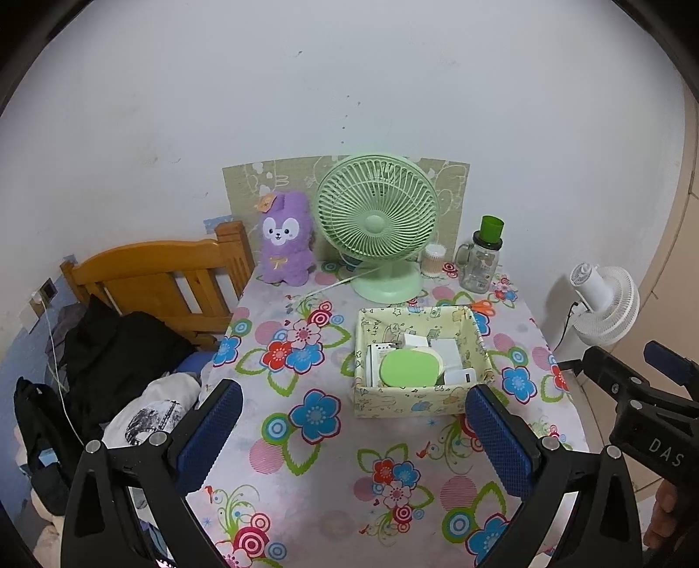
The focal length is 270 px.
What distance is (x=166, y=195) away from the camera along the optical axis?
1.888ft

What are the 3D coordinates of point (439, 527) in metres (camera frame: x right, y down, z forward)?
(0.121, 0.310, 0.263)

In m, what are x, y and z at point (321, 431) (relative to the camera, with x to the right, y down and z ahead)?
(-0.048, 0.199, 0.390)

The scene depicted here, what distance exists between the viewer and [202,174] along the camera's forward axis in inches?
21.76

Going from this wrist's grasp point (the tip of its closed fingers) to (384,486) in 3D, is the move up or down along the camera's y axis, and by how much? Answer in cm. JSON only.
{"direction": "down", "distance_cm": 22.6}

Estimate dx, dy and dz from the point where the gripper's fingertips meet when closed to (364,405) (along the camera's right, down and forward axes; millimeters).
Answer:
(17, 110, 239)

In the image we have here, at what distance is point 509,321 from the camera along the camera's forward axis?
552 millimetres

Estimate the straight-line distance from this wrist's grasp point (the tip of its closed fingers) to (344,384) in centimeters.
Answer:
34.1

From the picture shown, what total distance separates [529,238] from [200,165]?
948 mm

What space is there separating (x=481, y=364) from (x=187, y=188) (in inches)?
30.86

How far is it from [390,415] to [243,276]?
0.548 meters

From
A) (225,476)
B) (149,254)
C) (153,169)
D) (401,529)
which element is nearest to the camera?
(401,529)

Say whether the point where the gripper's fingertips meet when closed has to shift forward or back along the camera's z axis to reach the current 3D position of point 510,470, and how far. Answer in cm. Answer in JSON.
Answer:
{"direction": "back", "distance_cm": 6.6}

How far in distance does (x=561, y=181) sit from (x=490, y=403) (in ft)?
2.665

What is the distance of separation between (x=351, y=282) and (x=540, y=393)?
0.499 metres

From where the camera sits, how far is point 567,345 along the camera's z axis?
3.566ft

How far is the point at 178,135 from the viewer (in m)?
0.467

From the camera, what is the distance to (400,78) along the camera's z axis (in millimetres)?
416

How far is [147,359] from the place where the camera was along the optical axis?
68.2 cm

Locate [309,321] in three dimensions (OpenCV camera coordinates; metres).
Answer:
(-0.092, 0.036, 0.571)

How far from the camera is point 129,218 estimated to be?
1.966 ft

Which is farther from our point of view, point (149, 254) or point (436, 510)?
point (149, 254)

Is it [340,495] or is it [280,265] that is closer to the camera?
[340,495]

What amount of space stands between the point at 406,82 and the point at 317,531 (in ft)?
2.693

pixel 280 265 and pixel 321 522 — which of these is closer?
pixel 321 522

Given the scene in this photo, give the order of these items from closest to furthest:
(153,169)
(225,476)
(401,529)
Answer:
(401,529), (225,476), (153,169)

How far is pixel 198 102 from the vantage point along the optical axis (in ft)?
1.371
